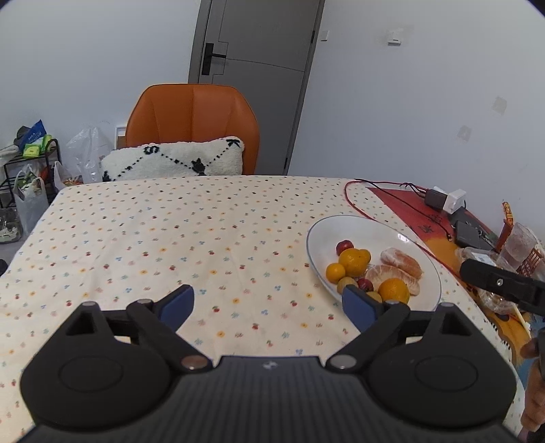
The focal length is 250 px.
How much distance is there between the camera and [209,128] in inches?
33.64

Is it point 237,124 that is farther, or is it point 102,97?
point 102,97

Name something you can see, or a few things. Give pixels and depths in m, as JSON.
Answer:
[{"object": "plate", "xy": [368, 232], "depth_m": 0.391}, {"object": "orange chair", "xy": [192, 125], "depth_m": 0.838}]

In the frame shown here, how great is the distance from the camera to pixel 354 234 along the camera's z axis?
38.8 cm

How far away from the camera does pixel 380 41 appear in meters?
0.981

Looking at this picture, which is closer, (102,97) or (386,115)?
(386,115)

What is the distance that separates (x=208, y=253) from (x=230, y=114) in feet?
2.262

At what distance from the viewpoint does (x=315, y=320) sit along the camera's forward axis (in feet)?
0.871

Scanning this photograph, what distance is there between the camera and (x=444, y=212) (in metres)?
0.625

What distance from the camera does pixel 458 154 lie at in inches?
29.43

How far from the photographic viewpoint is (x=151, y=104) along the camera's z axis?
714 millimetres

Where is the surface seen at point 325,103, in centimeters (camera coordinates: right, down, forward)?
(38.2, -84.7, 154.8)

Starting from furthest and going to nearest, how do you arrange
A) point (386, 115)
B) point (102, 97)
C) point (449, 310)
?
point (102, 97) > point (386, 115) > point (449, 310)

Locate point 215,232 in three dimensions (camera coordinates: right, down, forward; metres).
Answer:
(-0.078, 0.007, 0.364)

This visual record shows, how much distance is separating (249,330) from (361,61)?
1501 mm

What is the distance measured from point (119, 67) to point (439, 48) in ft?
5.995

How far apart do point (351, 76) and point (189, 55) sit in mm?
1061

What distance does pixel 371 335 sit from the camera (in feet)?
0.236
